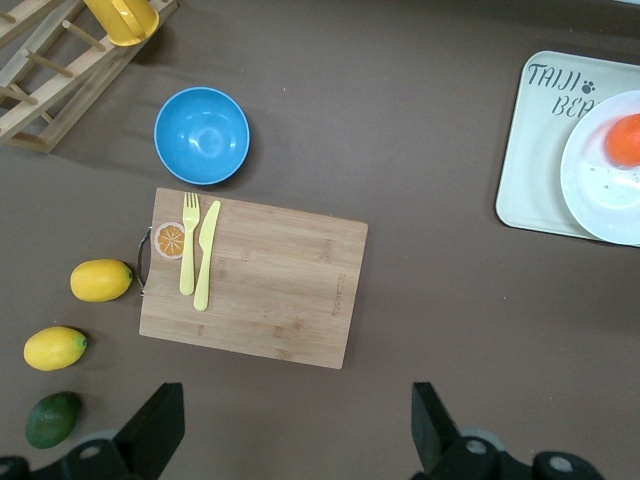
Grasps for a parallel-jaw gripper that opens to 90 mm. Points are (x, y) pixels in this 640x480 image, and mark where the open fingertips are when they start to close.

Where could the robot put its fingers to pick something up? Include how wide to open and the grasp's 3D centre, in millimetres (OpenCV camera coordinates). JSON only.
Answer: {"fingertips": [[105, 252], [105, 305]], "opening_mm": 83, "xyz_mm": [-336, 54, 594]}

